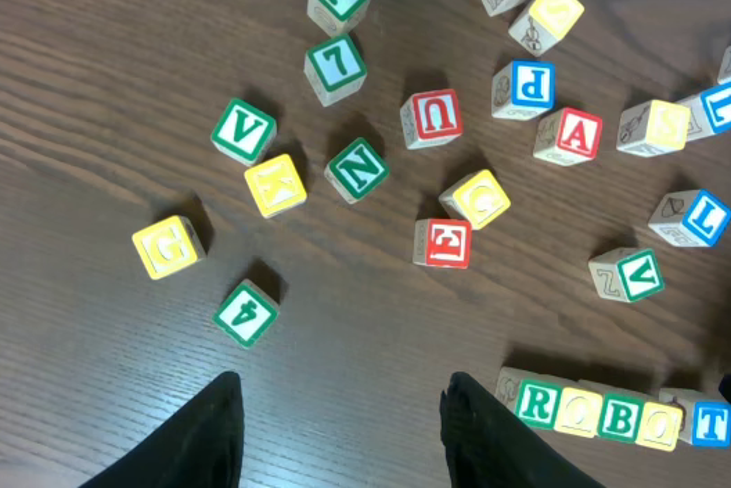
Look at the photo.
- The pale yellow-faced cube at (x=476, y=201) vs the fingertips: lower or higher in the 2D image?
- higher
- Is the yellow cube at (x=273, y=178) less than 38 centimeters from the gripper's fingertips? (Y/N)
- Y
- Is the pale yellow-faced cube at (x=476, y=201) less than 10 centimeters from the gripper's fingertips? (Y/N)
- N
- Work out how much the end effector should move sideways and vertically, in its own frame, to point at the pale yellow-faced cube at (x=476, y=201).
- right by 8.9 centimeters, down by 3.4 centimeters
